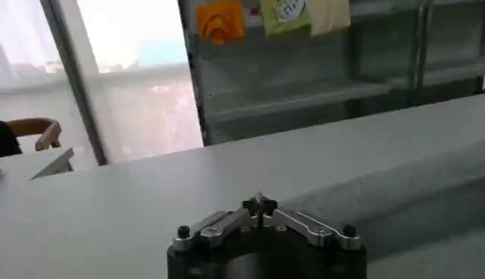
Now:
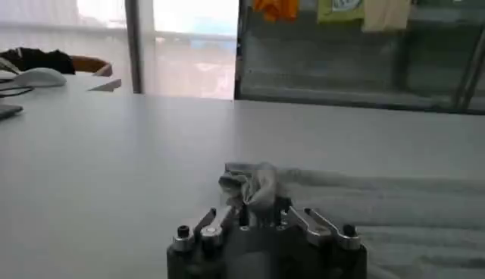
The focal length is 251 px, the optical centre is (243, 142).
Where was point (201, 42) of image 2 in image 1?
[153, 76]
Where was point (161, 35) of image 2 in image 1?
[108, 77]
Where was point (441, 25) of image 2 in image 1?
[379, 16]
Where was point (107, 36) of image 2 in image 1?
[49, 90]
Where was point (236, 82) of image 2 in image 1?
[199, 111]
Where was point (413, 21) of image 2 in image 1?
[354, 17]
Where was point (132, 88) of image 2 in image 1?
[89, 143]
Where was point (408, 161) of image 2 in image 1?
[419, 188]
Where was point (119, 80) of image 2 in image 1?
[70, 150]
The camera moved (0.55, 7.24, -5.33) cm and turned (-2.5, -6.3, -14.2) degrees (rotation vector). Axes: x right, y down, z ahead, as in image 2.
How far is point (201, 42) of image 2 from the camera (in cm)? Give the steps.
In image 1: (153, 76)
Lens distortion: small
Without the rotation = (153, 76) rotated by (2.5, 6.3, 14.2) degrees = (202, 50)
Disparity in y = 50 − 42 = 8 px, too small to triangulate
Depth ≈ 160.7 cm
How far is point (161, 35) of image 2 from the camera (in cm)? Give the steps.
In image 1: (108, 77)
Lens distortion: small
Without the rotation = (108, 77) rotated by (2.5, 6.3, 14.2) degrees = (160, 42)
Disparity in y = 42 − 35 = 7 px, too small to triangulate
Depth ≈ 161.4 cm
